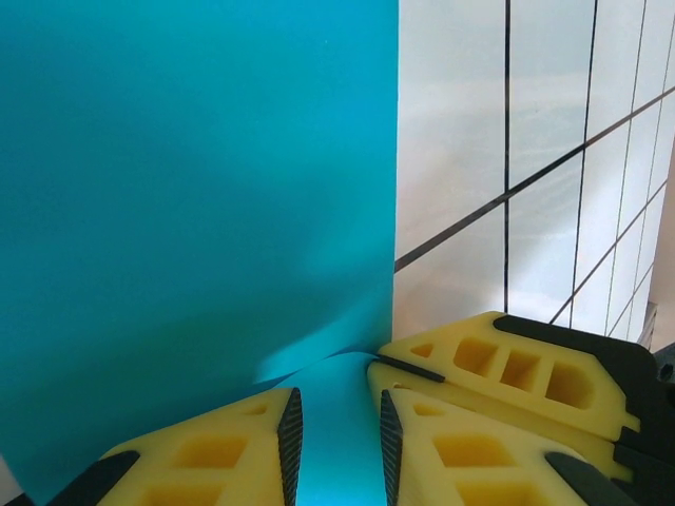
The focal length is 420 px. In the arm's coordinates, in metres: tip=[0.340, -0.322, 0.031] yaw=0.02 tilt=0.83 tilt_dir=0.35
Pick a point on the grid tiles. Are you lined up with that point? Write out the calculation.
Grid tiles: at (454, 127)
Going straight down, the gripper lands at: (286, 376)
Offset right in the picture ~ 0.072 m
Offset up in the picture ~ 0.066 m
Picture right, in the arm's axes = (cos(yaw), sin(yaw)) = (cos(0.02), sin(0.02)) = (1.000, 0.020)
Picture up, in the arm's axes = (-sin(yaw), cos(yaw)) = (-0.020, 1.000)
Move = offset right * picture right + offset up * picture up = 0.072 * (1.000, 0.020) + 0.066 * (-0.020, 1.000) = (0.071, 0.067) m
New position = tip + move = (0.340, -0.322) + (0.071, 0.067) = (0.411, -0.255) m
Length of the move = sqrt(0.071**2 + 0.067**2) = 0.098 m
Lined up (within 0.02 m)? 0.098 >= 0.02, so no
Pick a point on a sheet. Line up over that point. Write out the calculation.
Sheet: at (190, 190)
Going straight down, the gripper lands at: (286, 376)
Offset right in the picture ~ -0.024 m
Offset up in the picture ~ 0.048 m
Picture right, in the arm's axes = (cos(yaw), sin(yaw)) = (cos(0.02), sin(0.02)) = (1.000, 0.020)
Picture up, in the arm's axes = (-sin(yaw), cos(yaw)) = (-0.020, 1.000)
Move = offset right * picture right + offset up * picture up = -0.024 * (1.000, 0.020) + 0.048 * (-0.020, 1.000) = (-0.025, 0.048) m
New position = tip + move = (0.340, -0.322) + (-0.025, 0.048) = (0.315, -0.274) m
Length of the move = sqrt((-0.025)**2 + 0.048**2) = 0.054 m
Already lined up (within 0.02 m)? 0.054 >= 0.02, so no
